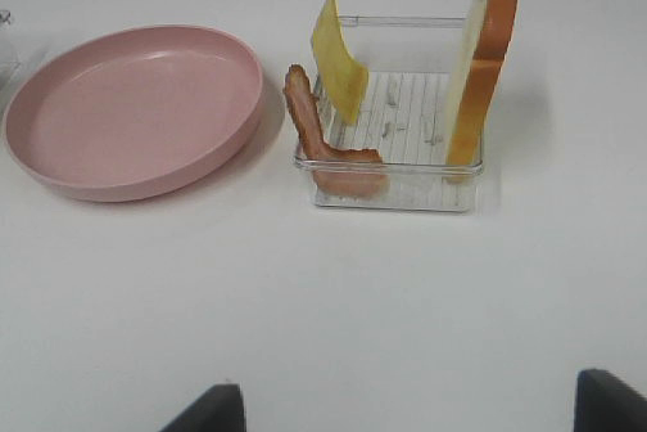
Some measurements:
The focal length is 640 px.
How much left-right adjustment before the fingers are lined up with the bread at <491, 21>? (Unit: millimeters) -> Right: 62 mm
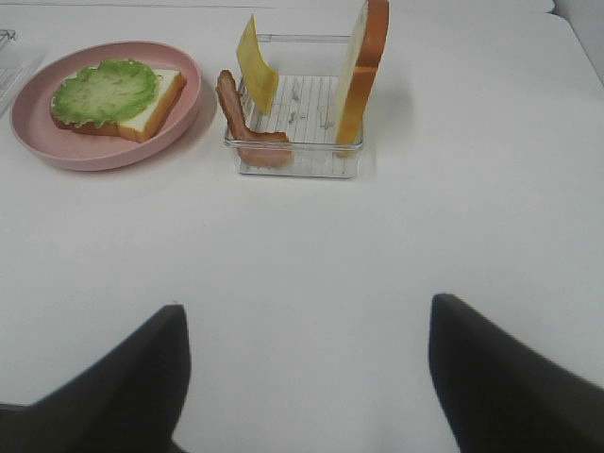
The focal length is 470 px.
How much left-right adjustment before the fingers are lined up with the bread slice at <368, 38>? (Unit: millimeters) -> Right: 62 mm
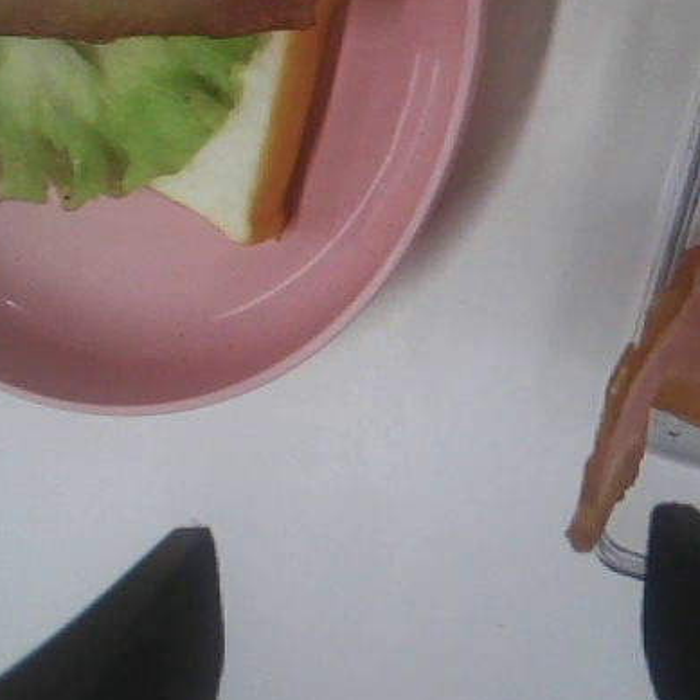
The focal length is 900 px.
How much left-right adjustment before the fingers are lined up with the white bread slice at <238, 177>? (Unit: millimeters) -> Left: 40 mm
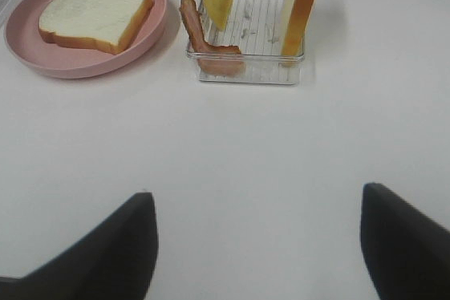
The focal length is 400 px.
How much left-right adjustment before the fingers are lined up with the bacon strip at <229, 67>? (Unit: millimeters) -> Left: 21 mm
